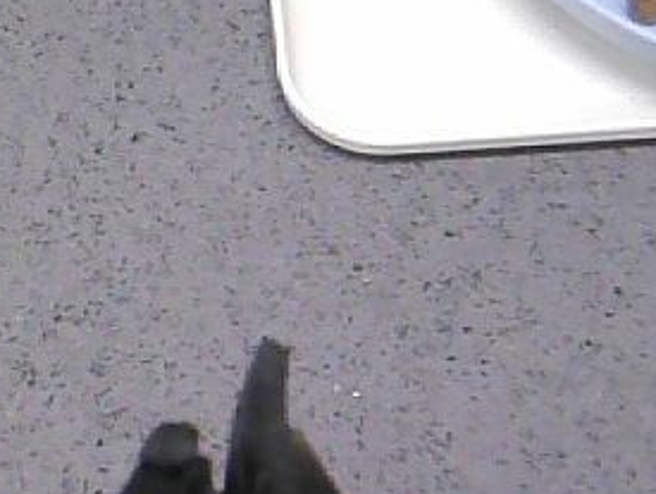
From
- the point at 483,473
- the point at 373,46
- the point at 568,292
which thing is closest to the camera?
the point at 483,473

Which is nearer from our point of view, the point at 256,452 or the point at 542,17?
the point at 256,452

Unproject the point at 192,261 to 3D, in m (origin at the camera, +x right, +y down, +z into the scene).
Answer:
(-0.042, 0.004, 0.361)

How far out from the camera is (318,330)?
35.1cm

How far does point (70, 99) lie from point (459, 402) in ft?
0.545

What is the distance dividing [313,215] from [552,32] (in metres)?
0.115

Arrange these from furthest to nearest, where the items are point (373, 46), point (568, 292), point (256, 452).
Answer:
point (373, 46)
point (568, 292)
point (256, 452)

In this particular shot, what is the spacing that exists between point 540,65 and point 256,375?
0.961ft

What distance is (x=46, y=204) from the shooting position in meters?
0.370

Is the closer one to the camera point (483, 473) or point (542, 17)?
point (483, 473)

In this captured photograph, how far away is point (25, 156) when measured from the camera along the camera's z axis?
379 mm

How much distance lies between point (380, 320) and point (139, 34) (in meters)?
0.139

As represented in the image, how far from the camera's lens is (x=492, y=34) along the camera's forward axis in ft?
1.365

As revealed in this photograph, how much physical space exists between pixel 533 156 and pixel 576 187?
1.7 cm

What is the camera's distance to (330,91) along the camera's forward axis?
1.300ft

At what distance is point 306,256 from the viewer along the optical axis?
1.194 ft

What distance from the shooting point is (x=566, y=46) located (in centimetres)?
41.5

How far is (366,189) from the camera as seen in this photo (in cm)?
37.9

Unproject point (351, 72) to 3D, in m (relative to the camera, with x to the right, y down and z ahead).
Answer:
(0.008, -0.060, 0.402)

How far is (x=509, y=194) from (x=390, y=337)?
67mm

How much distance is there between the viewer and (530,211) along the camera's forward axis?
378 millimetres

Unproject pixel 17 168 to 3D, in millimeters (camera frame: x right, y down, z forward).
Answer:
(-102, -26, 377)
